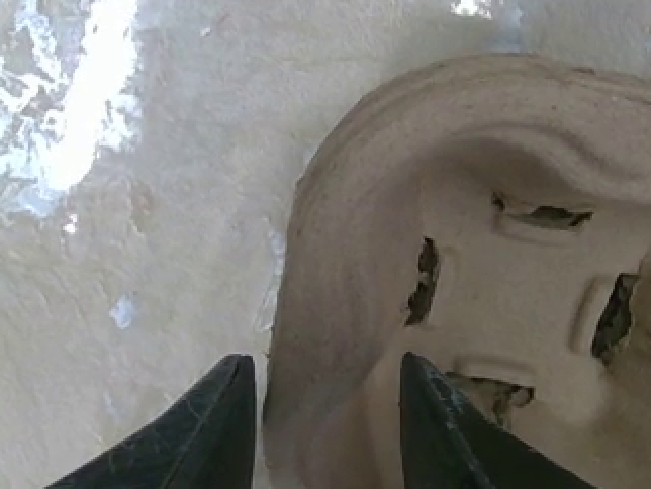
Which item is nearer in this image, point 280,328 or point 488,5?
point 280,328

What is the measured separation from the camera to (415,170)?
0.482ft

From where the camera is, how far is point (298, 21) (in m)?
0.192

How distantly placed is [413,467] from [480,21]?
0.113 meters

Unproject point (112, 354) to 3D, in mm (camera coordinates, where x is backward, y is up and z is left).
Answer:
(-223, -31, 60)

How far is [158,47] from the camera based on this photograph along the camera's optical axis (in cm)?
19.4

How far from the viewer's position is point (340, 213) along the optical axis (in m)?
0.134

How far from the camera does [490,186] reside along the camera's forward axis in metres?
0.173

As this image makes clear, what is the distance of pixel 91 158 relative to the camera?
0.204 metres

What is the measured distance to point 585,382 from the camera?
18.8 centimetres

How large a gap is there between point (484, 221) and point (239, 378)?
76 millimetres

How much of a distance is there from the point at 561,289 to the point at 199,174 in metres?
0.094

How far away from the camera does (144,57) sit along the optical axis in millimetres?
195

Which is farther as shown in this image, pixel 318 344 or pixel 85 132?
pixel 85 132

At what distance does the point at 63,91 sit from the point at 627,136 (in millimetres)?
135

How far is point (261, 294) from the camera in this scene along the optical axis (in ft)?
0.708

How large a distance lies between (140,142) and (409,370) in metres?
0.103

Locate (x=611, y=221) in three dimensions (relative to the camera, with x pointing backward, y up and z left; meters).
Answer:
(-0.174, 0.005, -0.063)

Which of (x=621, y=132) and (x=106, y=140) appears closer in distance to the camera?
(x=621, y=132)

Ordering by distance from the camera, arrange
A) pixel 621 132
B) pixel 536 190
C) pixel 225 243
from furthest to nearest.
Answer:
pixel 225 243 → pixel 536 190 → pixel 621 132

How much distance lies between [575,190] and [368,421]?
62mm

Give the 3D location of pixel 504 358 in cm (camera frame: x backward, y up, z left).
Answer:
(-18.9, -2.7, -4.3)

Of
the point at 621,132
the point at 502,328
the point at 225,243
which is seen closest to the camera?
the point at 621,132
